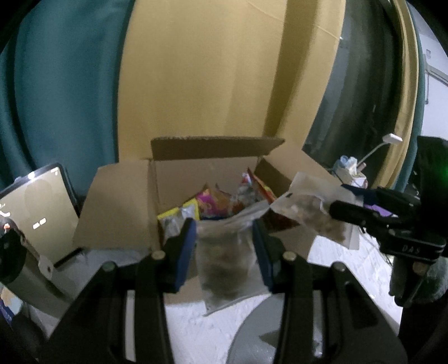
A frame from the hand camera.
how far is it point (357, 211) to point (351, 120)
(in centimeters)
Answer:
Around 108.6 centimeters.
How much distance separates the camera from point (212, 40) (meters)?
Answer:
0.226 meters from the camera.
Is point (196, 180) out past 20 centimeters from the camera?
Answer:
yes
